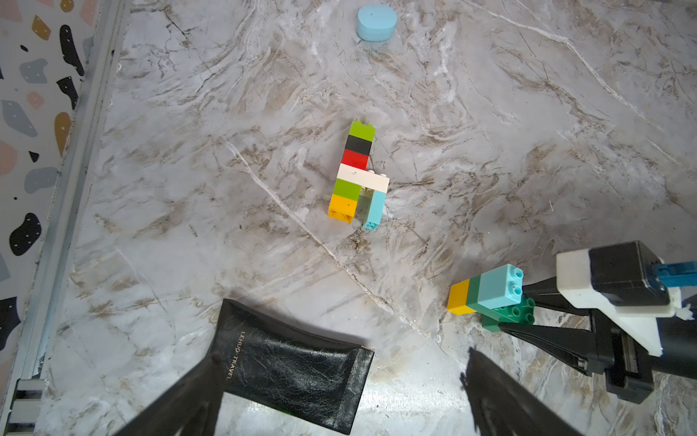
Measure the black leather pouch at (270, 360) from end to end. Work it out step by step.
Actual span ≈ 17.3 cm
Edges: (212, 340), (361, 393)
Apparent span = √((361 - 212)² + (393 - 340)²) = 158 px
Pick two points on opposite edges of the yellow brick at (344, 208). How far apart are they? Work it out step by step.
Actual span ≈ 3.2 cm
Edges: (329, 204), (355, 212)
Apparent span = √((355 - 329)² + (212 - 204)²) = 27 px
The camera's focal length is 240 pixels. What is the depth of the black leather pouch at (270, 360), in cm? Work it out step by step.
Depth = focal length × actual span / apparent span = 240 × 17.3 / 158 = 26.3 cm
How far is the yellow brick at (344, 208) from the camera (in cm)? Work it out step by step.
Depth = focal length × actual span / apparent span = 240 × 3.2 / 27 = 28.4 cm
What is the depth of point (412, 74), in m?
0.384
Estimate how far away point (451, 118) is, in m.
0.376
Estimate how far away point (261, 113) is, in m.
0.343
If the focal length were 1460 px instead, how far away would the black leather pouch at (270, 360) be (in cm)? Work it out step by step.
Depth = focal length × actual span / apparent span = 1460 × 17.3 / 158 = 159.9 cm
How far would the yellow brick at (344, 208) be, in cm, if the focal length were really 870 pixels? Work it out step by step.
Depth = focal length × actual span / apparent span = 870 × 3.2 / 27 = 103.1 cm
